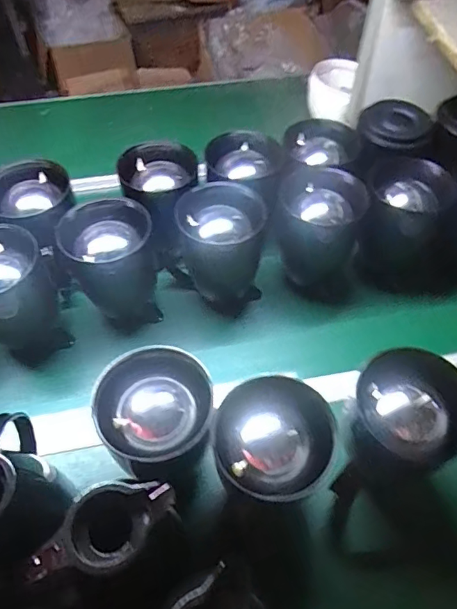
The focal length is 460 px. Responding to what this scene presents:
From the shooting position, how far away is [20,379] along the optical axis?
2.303 feet

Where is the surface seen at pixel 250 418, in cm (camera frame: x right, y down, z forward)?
(2.4, 12.6, 51.0)

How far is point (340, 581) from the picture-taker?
55.9cm

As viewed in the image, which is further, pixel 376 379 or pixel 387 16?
pixel 387 16

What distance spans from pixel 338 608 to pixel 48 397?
0.482 m

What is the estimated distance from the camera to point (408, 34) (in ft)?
2.764

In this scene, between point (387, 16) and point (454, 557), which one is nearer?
point (454, 557)

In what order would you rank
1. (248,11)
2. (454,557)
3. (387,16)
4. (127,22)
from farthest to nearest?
(127,22) → (248,11) → (387,16) → (454,557)

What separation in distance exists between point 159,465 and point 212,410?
0.405ft

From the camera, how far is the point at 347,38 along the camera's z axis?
4.813 feet

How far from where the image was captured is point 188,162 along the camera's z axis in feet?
2.475

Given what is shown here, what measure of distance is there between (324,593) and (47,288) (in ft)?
1.968

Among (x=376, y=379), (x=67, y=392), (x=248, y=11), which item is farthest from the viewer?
(x=248, y=11)

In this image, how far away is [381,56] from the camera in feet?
2.798

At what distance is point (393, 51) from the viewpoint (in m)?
0.854

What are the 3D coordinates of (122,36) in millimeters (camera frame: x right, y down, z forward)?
(-405, -1024, 1759)

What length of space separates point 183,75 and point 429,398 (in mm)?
1252

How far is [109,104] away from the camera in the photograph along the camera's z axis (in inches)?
39.86

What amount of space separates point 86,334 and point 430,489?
0.553m

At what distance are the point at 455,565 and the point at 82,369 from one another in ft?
1.886

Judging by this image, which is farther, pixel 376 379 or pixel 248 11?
pixel 248 11

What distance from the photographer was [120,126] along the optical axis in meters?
1.079

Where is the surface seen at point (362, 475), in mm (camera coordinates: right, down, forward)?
(174, 223, 599)
